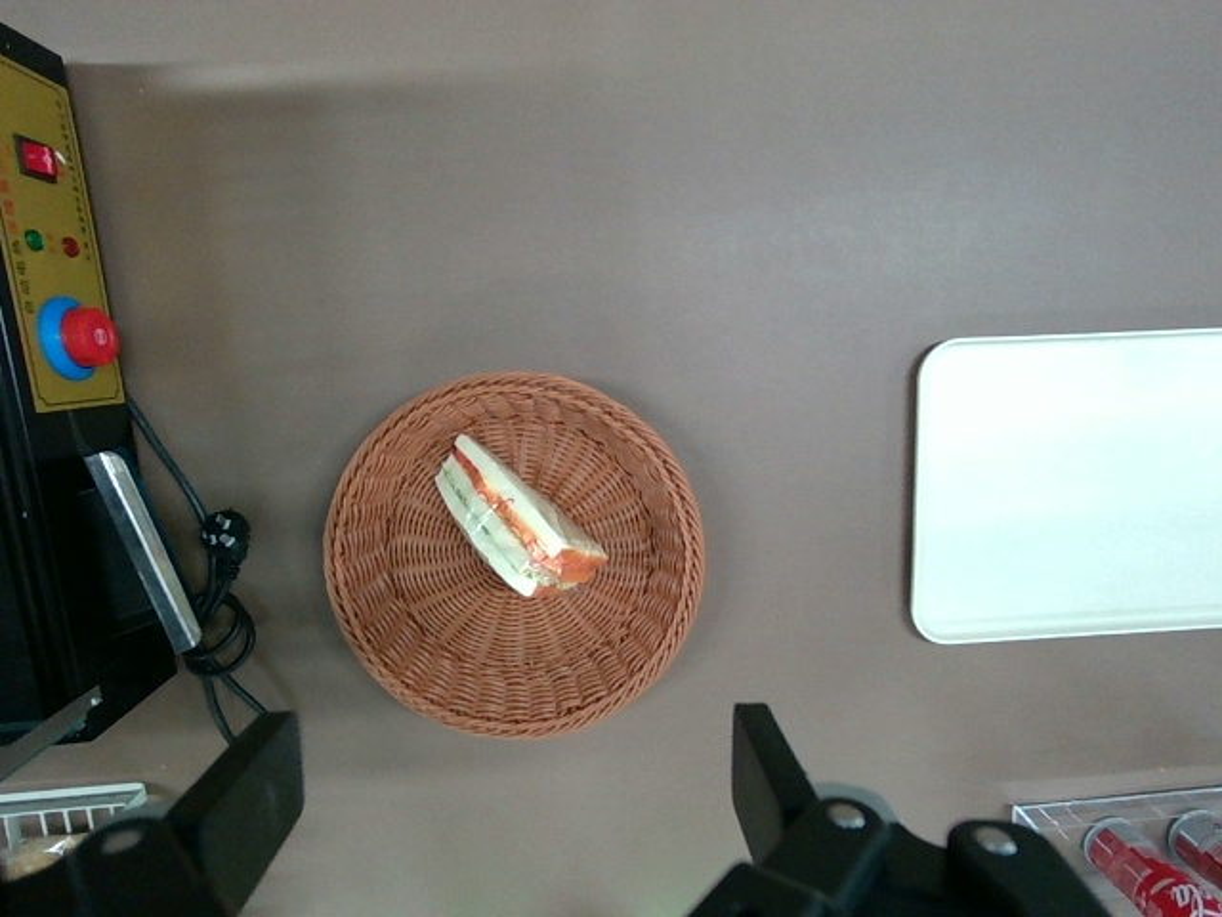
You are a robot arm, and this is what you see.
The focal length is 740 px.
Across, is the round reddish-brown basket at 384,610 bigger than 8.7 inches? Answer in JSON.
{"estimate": true}

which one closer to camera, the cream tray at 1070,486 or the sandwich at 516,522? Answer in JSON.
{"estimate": "sandwich"}

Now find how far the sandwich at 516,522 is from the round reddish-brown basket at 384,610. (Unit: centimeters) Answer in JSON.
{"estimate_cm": 16.7}

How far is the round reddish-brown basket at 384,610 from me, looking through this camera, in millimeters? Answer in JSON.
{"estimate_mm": 603}

